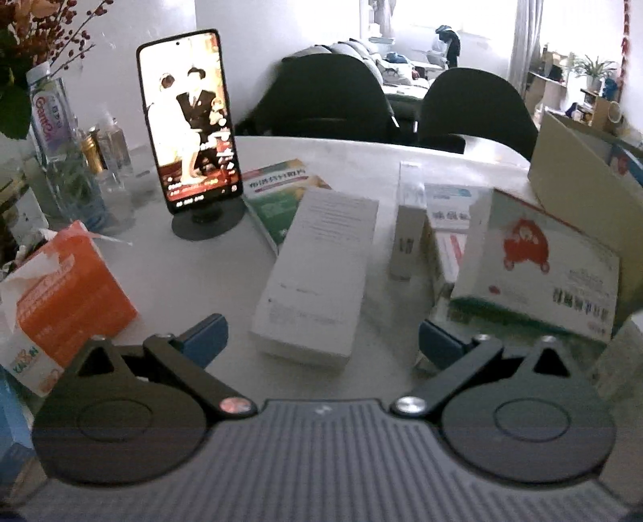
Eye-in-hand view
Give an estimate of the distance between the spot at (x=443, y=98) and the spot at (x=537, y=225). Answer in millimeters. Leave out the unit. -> 887
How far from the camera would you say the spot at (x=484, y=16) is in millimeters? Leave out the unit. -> 2862
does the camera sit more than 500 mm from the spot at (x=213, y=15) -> yes
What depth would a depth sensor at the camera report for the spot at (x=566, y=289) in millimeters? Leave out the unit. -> 150
